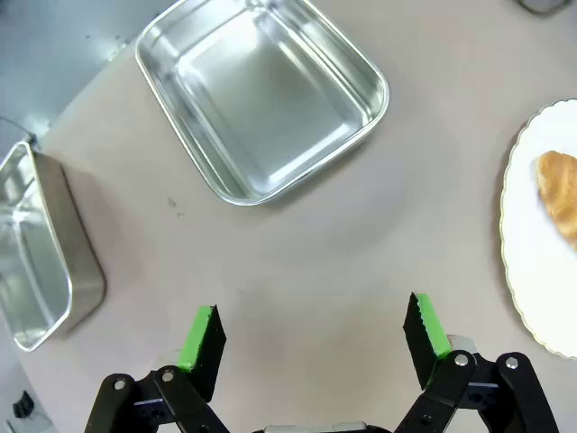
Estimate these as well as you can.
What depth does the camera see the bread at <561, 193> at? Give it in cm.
18.0 cm, roughly.
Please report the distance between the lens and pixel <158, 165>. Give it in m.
0.265 m or so.
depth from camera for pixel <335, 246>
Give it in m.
The depth is 0.235 m.
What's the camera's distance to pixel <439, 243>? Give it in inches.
Approximately 8.7 in.
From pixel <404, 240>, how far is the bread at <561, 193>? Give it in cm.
About 13.0 cm, straight-line.
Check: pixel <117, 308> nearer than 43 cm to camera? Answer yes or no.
yes
